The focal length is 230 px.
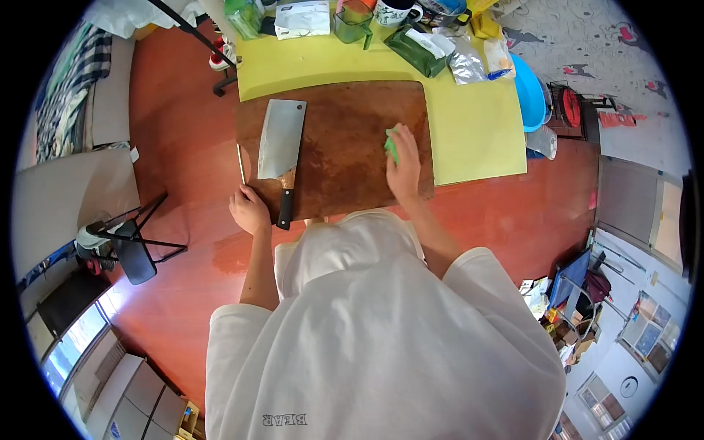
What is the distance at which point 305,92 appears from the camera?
42.2 centimetres

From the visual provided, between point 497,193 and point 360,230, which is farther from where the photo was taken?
point 497,193

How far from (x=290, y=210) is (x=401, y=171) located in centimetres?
25.2

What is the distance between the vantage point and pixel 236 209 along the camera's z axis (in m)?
0.45

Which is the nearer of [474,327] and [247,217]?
[474,327]

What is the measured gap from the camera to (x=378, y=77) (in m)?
0.44

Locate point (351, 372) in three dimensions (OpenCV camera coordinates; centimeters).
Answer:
(-0.3, 14.2, 18.8)

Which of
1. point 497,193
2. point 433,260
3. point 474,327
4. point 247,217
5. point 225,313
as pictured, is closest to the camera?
point 474,327

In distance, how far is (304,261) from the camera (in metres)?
0.44

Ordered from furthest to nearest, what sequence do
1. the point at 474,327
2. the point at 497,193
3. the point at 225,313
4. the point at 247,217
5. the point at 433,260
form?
the point at 497,193, the point at 247,217, the point at 433,260, the point at 225,313, the point at 474,327

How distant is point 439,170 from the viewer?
53.4 centimetres

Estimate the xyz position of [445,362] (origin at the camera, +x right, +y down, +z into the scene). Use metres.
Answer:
(0.086, 0.128, 0.172)

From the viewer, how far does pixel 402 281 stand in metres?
0.30

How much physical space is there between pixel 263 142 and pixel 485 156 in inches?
22.48

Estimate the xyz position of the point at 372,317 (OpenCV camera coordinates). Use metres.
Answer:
(0.021, 0.106, 0.247)

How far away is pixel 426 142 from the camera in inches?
19.41

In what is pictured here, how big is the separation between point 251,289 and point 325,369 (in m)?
0.23

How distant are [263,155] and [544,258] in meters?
2.75

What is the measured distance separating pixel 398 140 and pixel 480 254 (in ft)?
0.91

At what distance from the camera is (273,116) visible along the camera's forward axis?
1.404 feet

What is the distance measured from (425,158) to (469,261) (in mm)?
279

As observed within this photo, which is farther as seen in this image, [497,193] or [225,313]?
[497,193]

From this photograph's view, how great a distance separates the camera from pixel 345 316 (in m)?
0.26
